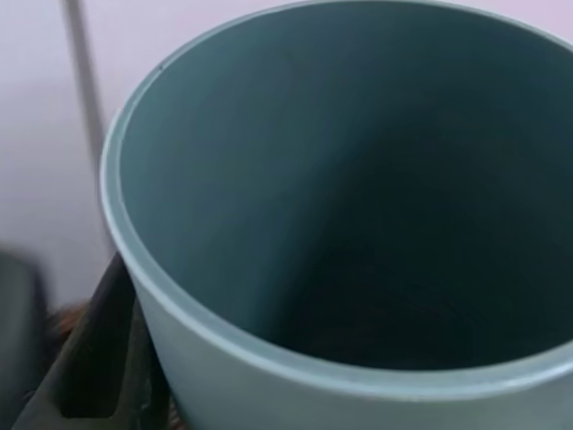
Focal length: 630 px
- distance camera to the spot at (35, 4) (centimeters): 22
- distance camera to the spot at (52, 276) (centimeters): 29
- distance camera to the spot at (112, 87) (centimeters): 25
